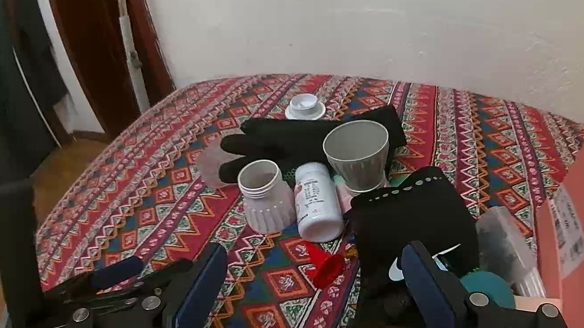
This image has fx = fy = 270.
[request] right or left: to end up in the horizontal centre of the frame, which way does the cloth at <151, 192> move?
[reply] right
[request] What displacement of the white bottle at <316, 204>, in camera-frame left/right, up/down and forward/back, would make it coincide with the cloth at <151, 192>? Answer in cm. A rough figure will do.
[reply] left by 25 centimetres, then up by 0 centimetres, then forward by 10 centimetres
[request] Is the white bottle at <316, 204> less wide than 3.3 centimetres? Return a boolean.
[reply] false
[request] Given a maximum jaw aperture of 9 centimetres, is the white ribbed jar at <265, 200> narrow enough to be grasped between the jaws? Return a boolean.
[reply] true
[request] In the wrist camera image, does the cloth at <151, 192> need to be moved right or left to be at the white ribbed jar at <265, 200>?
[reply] right
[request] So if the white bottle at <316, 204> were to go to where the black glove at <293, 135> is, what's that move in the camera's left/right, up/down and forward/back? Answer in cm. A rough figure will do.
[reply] left by 3 centimetres, then up by 7 centimetres, then forward by 5 centimetres
